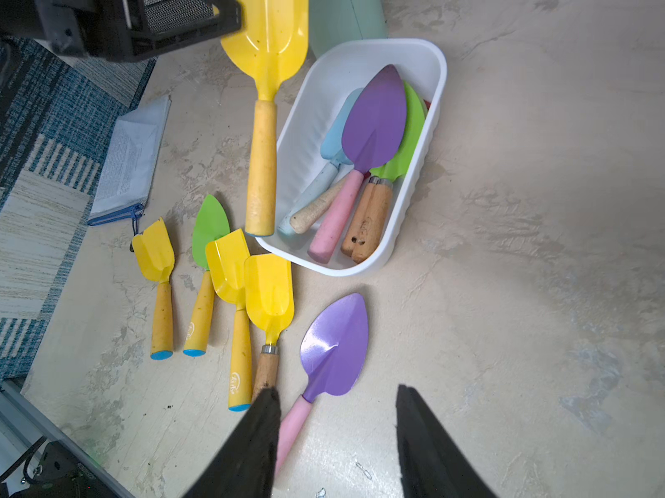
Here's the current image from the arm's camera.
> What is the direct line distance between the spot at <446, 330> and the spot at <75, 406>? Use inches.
Approx. 22.5 inches
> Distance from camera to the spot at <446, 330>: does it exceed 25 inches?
No
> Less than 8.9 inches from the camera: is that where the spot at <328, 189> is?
No
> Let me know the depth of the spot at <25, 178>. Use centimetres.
Approx. 53.2 centimetres
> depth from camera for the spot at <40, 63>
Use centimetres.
Approx. 52.6 centimetres
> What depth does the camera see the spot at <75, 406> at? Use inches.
Approx. 17.7 inches
